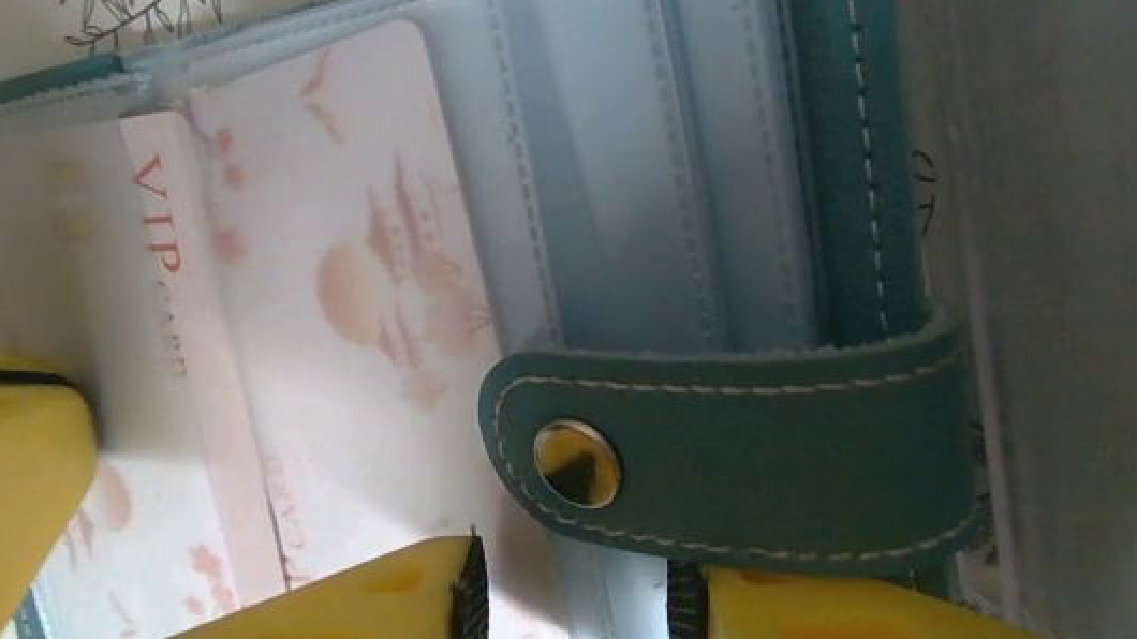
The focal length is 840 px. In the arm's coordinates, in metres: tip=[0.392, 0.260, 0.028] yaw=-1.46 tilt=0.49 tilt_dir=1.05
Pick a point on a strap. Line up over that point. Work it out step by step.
Strap: pixel (736, 447)
Spot straight below the gripper: (591, 558)
Gap right in the image: about 0.019 m
Gap up in the image: about 0.021 m
Image right, in the arm's axes = (cos(yaw), sin(yaw)) = (cos(-1.46), sin(-1.46)) = (0.111, -0.994)
Image up, in the arm's axes = (-sin(yaw), cos(yaw)) = (0.994, 0.111)
Move = gap right * image right + gap up * image up = 0.019 * (0.111, -0.994) + 0.021 * (0.994, 0.111) = (0.023, -0.017) m
New position = tip + move = (0.392, 0.260) + (0.023, -0.017) = (0.415, 0.243) m
Distance to move = sqrt(0.023^2 + (-0.017)^2) = 0.029 m
Lined up already (within 0.02 m)? 0.029 >= 0.02, so no
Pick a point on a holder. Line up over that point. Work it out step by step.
Holder: pixel (844, 168)
Spot straight below the gripper: (591, 558)
Gap right in the image: about 0.026 m
Gap up in the image: about 0.044 m
Image right, in the arm's axes = (cos(yaw), sin(yaw)) = (cos(-1.46), sin(-1.46)) = (0.111, -0.994)
Image up, in the arm's axes = (-sin(yaw), cos(yaw)) = (0.994, 0.111)
Move = gap right * image right + gap up * image up = 0.026 * (0.111, -0.994) + 0.044 * (0.994, 0.111) = (0.047, -0.021) m
New position = tip + move = (0.392, 0.260) + (0.047, -0.021) = (0.439, 0.239) m
Distance to move = sqrt(0.047^2 + (-0.021)^2) = 0.051 m
Lined up already (within 0.02 m)? 0.051 >= 0.02, so no
